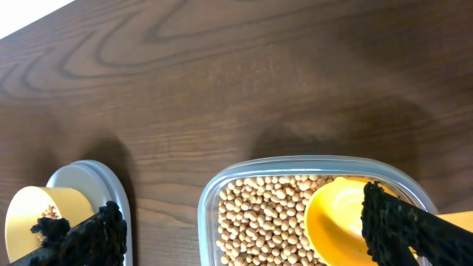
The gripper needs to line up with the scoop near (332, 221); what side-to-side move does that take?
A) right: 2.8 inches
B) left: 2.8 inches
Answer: A
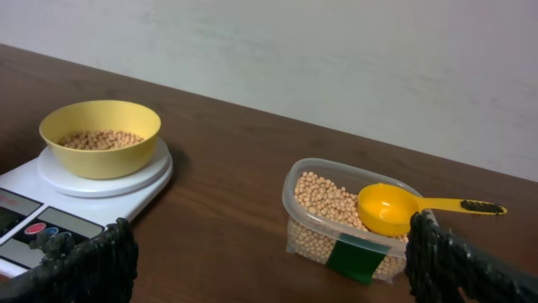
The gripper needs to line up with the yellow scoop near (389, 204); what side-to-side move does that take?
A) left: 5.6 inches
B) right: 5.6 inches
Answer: B
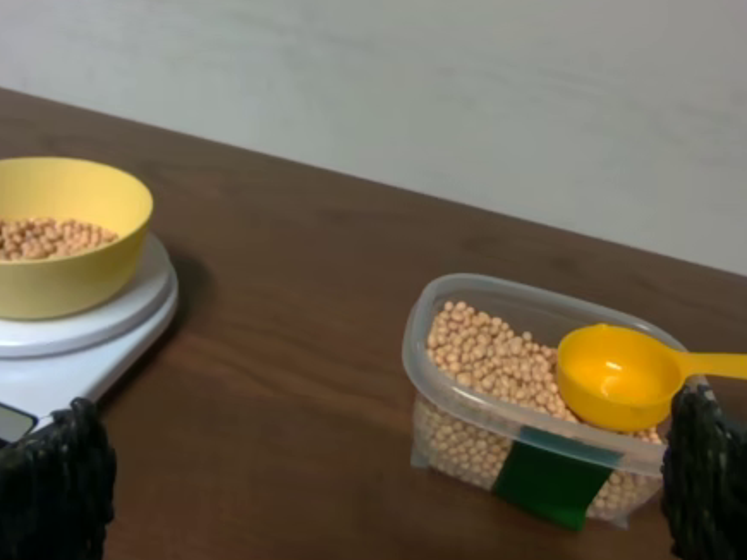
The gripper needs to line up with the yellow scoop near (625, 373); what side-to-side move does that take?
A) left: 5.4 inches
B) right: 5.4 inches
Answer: B
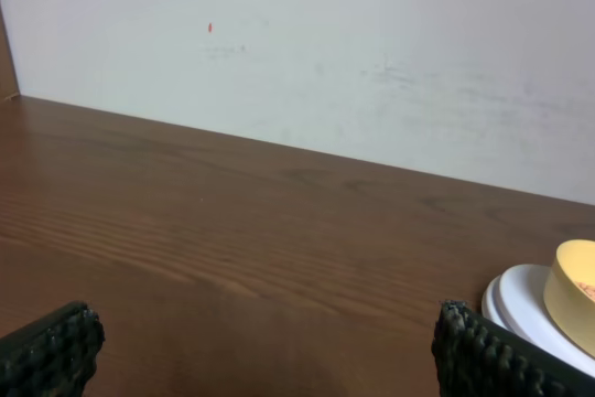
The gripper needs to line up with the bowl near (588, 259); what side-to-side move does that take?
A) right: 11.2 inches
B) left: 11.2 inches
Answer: A
